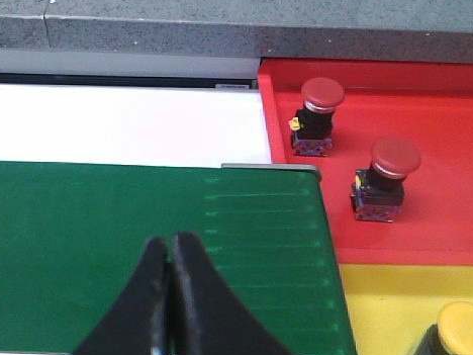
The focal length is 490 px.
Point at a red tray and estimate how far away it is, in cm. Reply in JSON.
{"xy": [436, 104], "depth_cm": 54.2}
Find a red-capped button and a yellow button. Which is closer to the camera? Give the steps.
Red-capped button: pixel (395, 155), depth ≈ 39.5 cm
Yellow button: pixel (465, 326), depth ≈ 30.0 cm
Comparison: 30.0 < 39.5
Answer: yellow button
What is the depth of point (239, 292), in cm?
32.4
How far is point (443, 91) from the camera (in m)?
0.541
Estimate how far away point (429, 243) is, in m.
0.425
